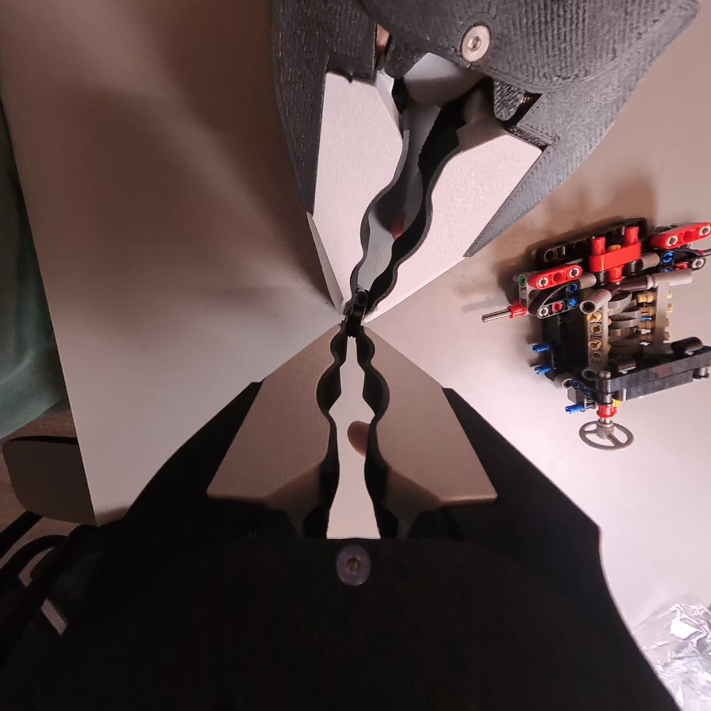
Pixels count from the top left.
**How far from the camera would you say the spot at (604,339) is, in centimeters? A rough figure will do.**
16 centimeters

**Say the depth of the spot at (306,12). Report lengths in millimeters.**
68 millimeters

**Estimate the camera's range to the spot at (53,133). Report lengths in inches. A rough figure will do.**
6 inches

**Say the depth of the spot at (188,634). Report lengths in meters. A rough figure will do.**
0.04 meters

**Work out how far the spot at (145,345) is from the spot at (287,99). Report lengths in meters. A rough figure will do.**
0.16 meters

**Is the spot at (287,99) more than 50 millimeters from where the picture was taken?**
Yes

